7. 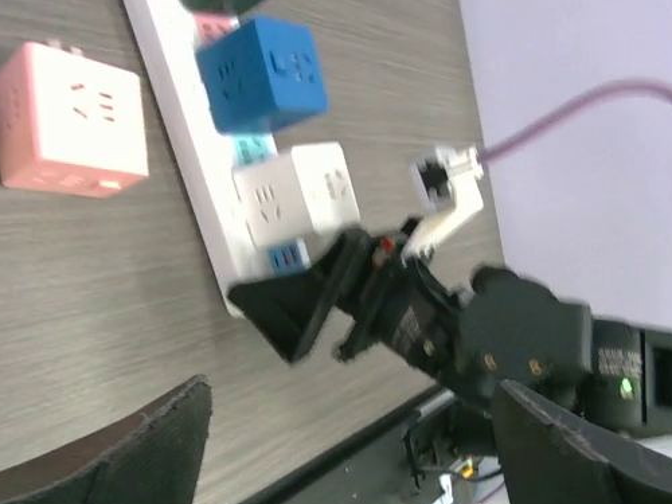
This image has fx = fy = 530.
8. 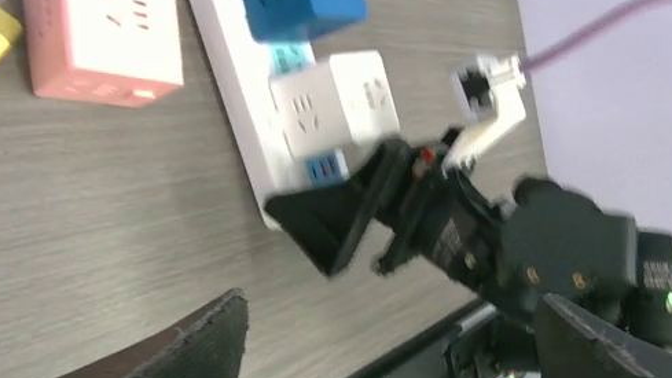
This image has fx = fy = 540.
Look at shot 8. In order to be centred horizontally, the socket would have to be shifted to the right.
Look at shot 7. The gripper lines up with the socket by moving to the left.
